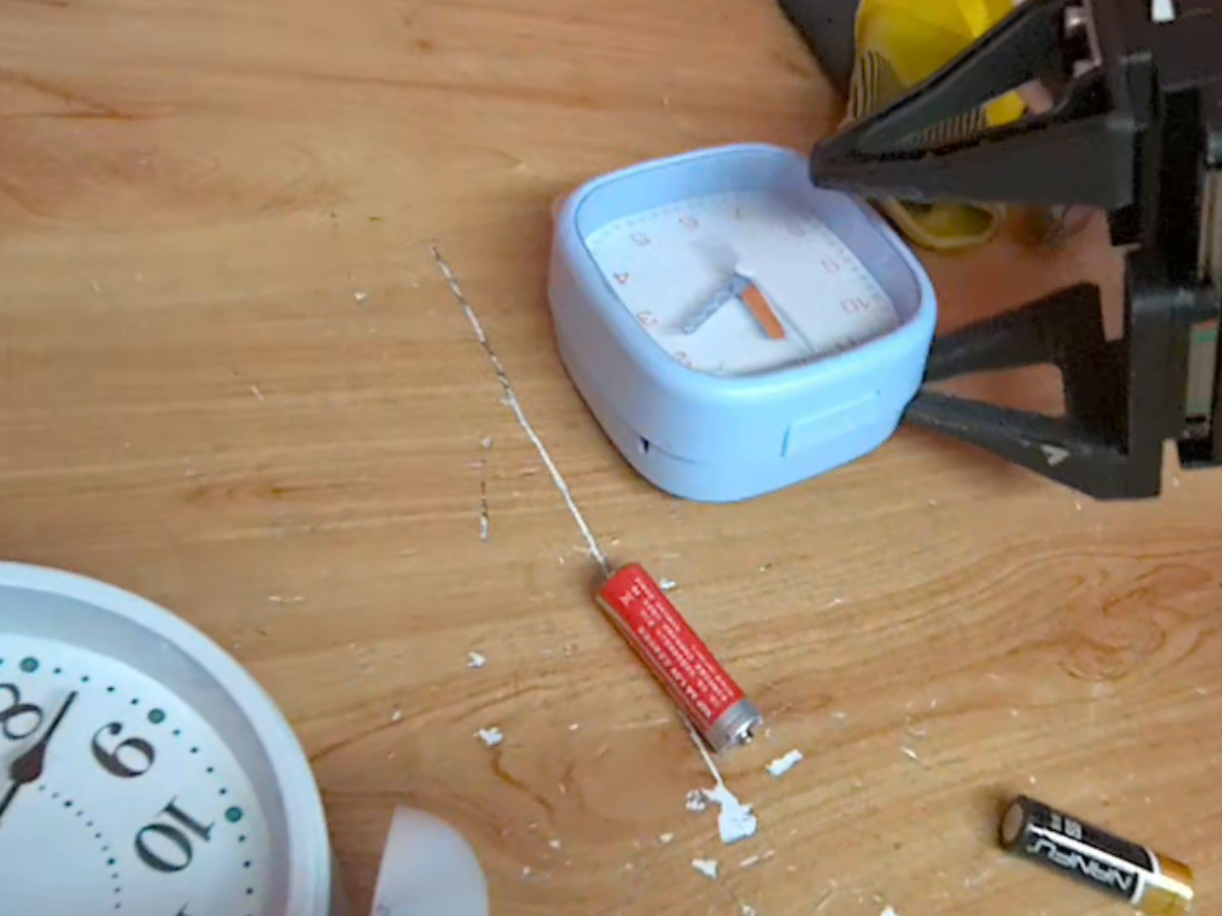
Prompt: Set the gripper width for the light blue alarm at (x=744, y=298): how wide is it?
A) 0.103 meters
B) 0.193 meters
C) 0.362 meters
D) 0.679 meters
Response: A

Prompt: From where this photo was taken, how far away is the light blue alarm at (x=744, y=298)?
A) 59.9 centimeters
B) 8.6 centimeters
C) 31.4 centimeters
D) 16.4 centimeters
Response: C

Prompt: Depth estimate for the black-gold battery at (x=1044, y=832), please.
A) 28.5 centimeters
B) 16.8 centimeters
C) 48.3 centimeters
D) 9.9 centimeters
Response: A

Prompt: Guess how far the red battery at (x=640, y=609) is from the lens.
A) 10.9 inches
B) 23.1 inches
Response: A

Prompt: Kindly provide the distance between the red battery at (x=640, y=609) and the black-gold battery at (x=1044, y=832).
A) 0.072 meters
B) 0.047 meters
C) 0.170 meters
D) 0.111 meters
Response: D

